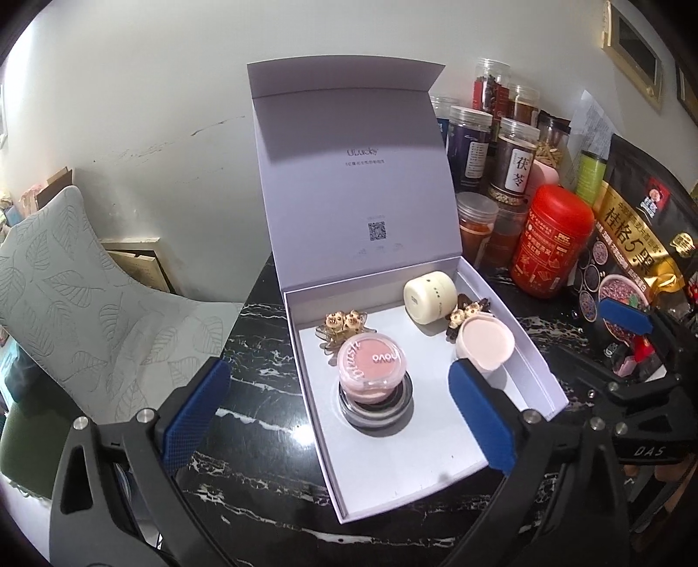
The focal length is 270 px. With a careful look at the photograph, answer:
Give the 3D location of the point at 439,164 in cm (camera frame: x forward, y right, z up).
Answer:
(28.9, 11.9, 14.0)

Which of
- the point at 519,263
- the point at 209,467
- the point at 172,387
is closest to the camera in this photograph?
the point at 209,467

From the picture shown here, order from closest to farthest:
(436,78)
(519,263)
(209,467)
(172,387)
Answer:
1. (209,467)
2. (436,78)
3. (519,263)
4. (172,387)

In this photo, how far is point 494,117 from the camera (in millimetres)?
300

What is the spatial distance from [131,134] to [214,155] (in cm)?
27.0

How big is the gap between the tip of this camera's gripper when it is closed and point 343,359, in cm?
7.9

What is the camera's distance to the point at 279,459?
7.83 inches

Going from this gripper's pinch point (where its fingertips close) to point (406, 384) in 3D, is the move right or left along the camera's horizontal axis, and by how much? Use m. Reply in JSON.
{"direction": "right", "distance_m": 0.059}

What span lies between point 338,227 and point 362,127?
120 mm

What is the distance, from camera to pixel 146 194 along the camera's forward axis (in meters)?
0.543

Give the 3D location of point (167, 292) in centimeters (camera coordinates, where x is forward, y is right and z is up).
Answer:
(75.8, -57.4, -4.1)

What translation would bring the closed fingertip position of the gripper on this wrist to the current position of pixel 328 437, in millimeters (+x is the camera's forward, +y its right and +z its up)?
(83, -11, -109)

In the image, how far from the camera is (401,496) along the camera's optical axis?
6.64 inches

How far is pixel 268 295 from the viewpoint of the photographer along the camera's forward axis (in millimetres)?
351

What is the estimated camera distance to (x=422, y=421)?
220mm

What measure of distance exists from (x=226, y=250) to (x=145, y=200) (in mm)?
283

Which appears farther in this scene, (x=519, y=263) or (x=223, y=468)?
(x=519, y=263)

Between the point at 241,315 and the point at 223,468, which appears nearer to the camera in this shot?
the point at 223,468

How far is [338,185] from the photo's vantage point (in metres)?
0.269

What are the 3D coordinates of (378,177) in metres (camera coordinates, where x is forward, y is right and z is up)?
(0.276, 0.041, 0.112)

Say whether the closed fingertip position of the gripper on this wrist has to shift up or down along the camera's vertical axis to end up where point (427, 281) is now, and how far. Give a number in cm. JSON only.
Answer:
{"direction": "up", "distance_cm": 3.2}

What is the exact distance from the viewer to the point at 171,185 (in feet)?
1.709

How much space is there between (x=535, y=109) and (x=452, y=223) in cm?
26.5

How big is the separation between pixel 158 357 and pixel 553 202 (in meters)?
0.874

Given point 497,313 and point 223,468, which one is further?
point 497,313

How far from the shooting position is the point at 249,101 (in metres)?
0.386

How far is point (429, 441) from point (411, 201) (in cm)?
25.1
